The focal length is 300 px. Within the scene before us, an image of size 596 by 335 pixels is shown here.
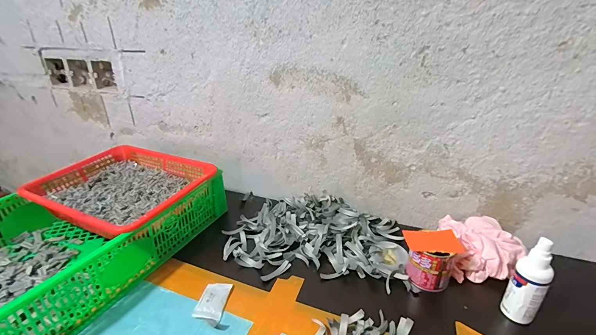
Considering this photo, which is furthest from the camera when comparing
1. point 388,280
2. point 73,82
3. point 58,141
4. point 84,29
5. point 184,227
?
point 58,141

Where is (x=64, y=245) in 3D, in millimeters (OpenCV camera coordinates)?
(-418, 139, 543)

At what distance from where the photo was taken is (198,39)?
2.067 ft

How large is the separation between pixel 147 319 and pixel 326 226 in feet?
1.03

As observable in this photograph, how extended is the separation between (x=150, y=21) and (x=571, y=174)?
843mm

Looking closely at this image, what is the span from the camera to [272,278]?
0.50m

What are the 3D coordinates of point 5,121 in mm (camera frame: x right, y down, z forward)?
(-953, -151, 988)

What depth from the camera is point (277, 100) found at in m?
0.62

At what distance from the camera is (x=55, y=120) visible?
90.3 cm

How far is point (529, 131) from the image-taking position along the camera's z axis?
1.588 ft

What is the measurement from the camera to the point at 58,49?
787mm

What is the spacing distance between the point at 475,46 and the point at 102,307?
26.89 inches

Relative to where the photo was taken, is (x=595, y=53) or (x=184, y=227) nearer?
(x=595, y=53)

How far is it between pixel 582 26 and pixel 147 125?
0.87m

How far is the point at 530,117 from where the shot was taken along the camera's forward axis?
0.48 meters

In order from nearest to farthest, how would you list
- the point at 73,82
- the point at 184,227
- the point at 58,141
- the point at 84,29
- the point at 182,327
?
the point at 182,327 → the point at 184,227 → the point at 84,29 → the point at 73,82 → the point at 58,141

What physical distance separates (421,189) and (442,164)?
0.06 meters

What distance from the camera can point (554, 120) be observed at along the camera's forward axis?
1.532 ft

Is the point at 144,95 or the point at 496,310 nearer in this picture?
the point at 496,310

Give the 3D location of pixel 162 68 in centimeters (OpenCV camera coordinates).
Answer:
(-30.8, -22.7, 69.2)

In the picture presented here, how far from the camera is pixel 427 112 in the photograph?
0.53 meters

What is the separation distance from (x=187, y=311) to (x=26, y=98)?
93.3cm

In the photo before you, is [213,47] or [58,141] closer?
[213,47]
